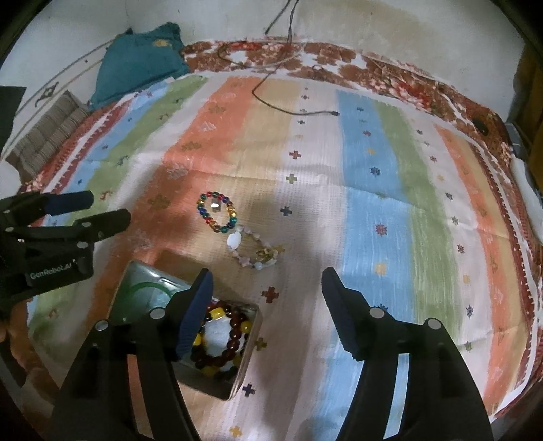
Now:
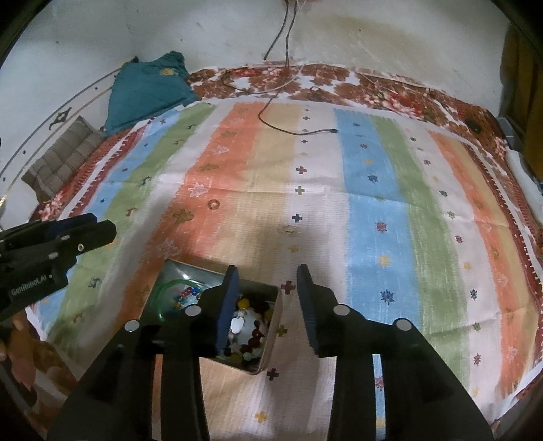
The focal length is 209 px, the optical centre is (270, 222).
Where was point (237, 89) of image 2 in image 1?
[232, 62]
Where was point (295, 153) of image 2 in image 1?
[290, 135]
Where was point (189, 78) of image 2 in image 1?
[184, 50]
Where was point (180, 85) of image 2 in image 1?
[172, 57]
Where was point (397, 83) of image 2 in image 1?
[406, 72]
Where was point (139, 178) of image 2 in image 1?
[117, 157]
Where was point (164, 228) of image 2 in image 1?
[137, 216]
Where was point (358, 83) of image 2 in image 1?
[364, 67]
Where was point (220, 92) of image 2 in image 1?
[214, 65]
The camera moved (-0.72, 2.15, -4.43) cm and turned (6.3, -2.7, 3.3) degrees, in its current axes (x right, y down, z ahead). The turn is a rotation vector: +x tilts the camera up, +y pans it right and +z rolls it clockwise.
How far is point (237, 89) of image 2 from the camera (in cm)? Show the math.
Same point in image 1: (232, 62)
Lens distortion: too large to triangulate
Depth ≈ 68.6 cm
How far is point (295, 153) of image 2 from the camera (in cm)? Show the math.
Same point in image 1: (290, 135)
Lens distortion: small
Without the rotation = (290, 135) rotated by (-6.3, 2.7, -3.3) degrees = (295, 159)
Disparity in y = 159 − 153 = 6 px, too small to triangulate
Depth ≈ 42.2 cm
